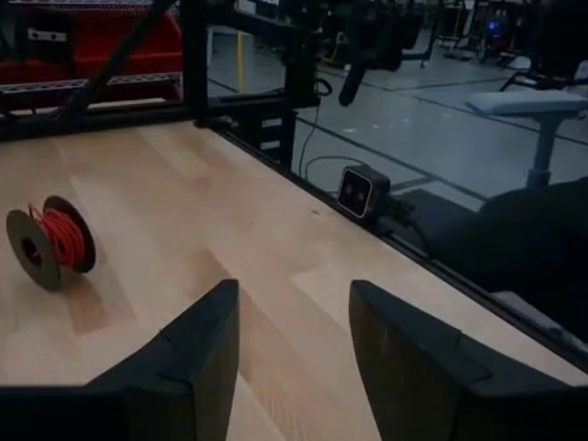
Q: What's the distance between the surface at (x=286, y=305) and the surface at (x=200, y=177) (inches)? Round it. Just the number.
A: 10
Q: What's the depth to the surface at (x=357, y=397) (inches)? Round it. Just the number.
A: 11
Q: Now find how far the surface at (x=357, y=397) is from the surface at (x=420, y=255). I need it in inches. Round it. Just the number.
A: 8
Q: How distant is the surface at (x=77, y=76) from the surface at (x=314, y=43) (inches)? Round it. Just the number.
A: 63
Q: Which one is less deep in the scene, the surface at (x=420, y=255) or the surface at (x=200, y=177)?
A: surface at (x=420, y=255)
